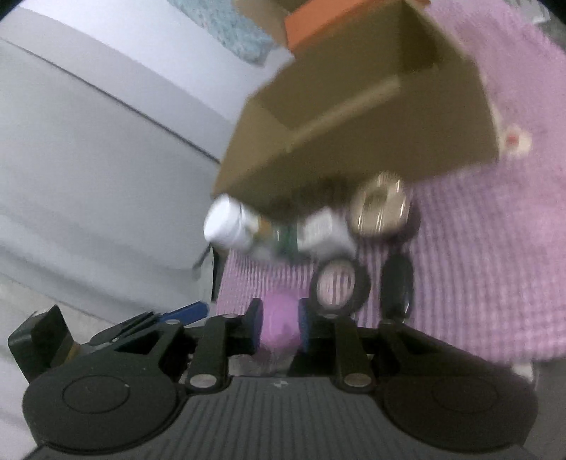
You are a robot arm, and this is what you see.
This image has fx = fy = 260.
**Compute the depth of point [241, 81] in camera coordinates.**
I'd estimate 1.154 meters.

**Looking at this photo, what's the depth of point [481, 118]?**
The depth is 0.129 meters.

**So which is further, point [389, 42] or point [137, 278]?**
My answer is point [137, 278].

**With point [480, 286] as zero, what's the depth of point [373, 203]?**
Close to 0.053 meters.

**what is distance of point [345, 220] to the camera**
It's roughly 0.275 meters from the lens.

**Roughly how far is point [137, 278] from point [373, 203] in the actual scene?**
The distance is about 1.081 meters.

